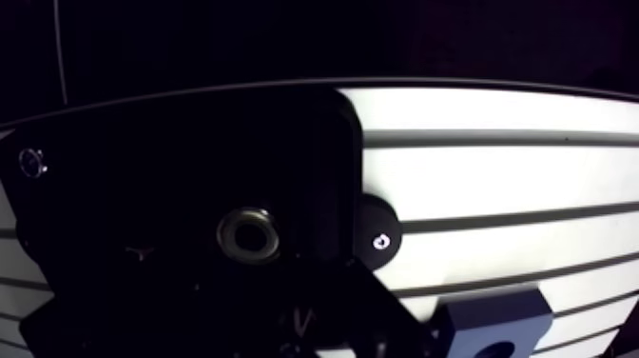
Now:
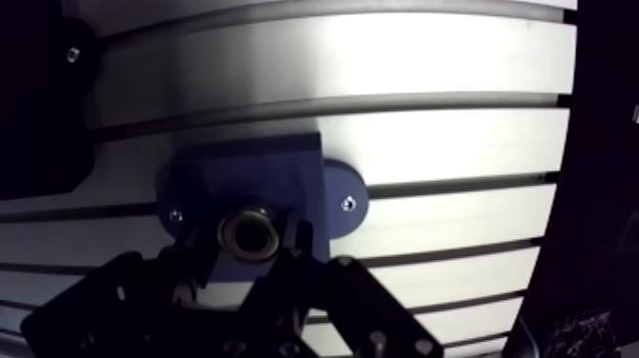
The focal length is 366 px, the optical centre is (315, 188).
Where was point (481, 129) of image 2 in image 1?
[616, 274]
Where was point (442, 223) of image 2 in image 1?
[575, 326]
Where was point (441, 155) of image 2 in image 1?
[592, 292]
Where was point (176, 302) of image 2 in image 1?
on the gripper
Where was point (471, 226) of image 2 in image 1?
[589, 325]
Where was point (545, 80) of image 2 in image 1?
out of view
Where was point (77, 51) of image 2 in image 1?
[387, 240]
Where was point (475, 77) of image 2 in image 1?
[626, 247]
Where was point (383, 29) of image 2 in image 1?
[596, 226]
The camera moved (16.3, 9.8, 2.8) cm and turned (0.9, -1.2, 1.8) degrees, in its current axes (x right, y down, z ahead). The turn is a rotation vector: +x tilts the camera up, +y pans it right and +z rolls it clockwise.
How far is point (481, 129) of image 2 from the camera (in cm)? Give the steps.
Same point in image 1: (616, 274)
Lens distortion: too large to triangulate
Depth ≈ 18.2 cm
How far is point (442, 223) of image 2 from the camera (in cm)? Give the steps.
Same point in image 1: (575, 326)
Lens distortion: too large to triangulate
Depth ≈ 21.0 cm
